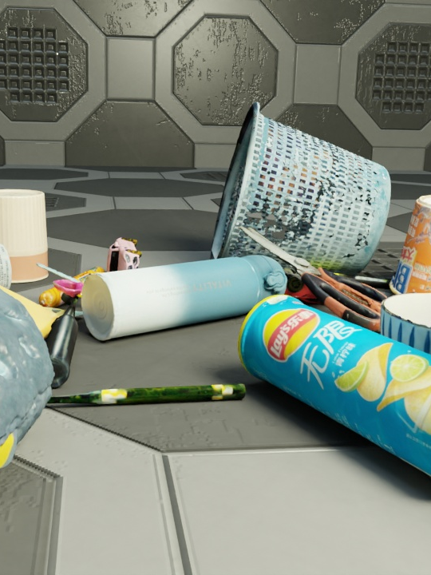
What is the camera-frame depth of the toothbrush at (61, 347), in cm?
66.4
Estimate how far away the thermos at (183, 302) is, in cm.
74.0
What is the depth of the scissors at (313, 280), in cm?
80.1
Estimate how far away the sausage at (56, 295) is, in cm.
83.9
